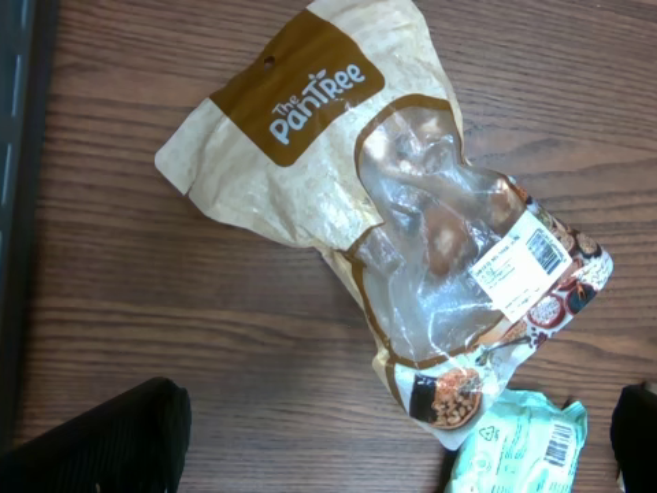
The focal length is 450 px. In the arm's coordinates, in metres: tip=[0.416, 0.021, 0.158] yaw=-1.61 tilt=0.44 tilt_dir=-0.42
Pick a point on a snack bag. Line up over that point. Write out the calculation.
Snack bag: pixel (315, 158)
Where the gripper would land: (344, 291)
Offset right in the image ~ -0.017 m
Offset up in the image ~ 0.068 m
Image right, in the arm's axes = (cos(yaw), sin(yaw)) = (cos(-1.61), sin(-1.61)) = (-0.039, -0.999)
Image up, in the arm's axes = (-sin(yaw), cos(yaw)) = (0.999, -0.039)
Move = offset right * image right + offset up * image up = -0.017 * (-0.039, -0.999) + 0.068 * (0.999, -0.039) = (0.069, 0.014) m
New position = tip + move = (0.416, 0.021) + (0.069, 0.014) = (0.485, 0.035) m
Distance to move = sqrt(0.069**2 + 0.014**2) = 0.070 m
Lined up already (within 0.02 m)? 0.070 >= 0.02, so no
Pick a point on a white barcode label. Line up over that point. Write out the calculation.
White barcode label: pixel (524, 262)
Where the gripper would land: (344, 291)
Offset right in the image ~ 0.091 m
Offset up in the image ~ 0.021 m
Image right, in the arm's axes = (cos(yaw), sin(yaw)) = (cos(-1.61), sin(-1.61)) = (-0.039, -0.999)
Image up, in the arm's axes = (-sin(yaw), cos(yaw)) = (0.999, -0.039)
Move = offset right * image right + offset up * image up = 0.091 * (-0.039, -0.999) + 0.021 * (0.999, -0.039) = (0.017, -0.092) m
New position = tip + move = (0.416, 0.021) + (0.017, -0.092) = (0.433, -0.071) m
Distance to move = sqrt(0.017**2 + (-0.092)**2) = 0.094 m
Lined up already (within 0.02 m)? 0.094 >= 0.02, so no
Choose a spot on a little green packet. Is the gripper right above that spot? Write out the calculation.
Little green packet: pixel (522, 447)
Where the gripper would land: (344, 291)
Offset right in the image ~ 0.102 m
Offset up in the image ~ -0.089 m
Image right, in the arm's axes = (cos(yaw), sin(yaw)) = (cos(-1.61), sin(-1.61)) = (-0.039, -0.999)
Image up, in the arm's axes = (-sin(yaw), cos(yaw)) = (0.999, -0.039)
Move = offset right * image right + offset up * image up = 0.102 * (-0.039, -0.999) + (-0.089) * (0.999, -0.039) = (-0.093, -0.098) m
New position = tip + move = (0.416, 0.021) + (-0.093, -0.098) = (0.323, -0.077) m
Distance to move = sqrt((-0.093)**2 + (-0.098)**2) = 0.135 m
Lined up (within 0.02 m)? 0.135 >= 0.02, so no
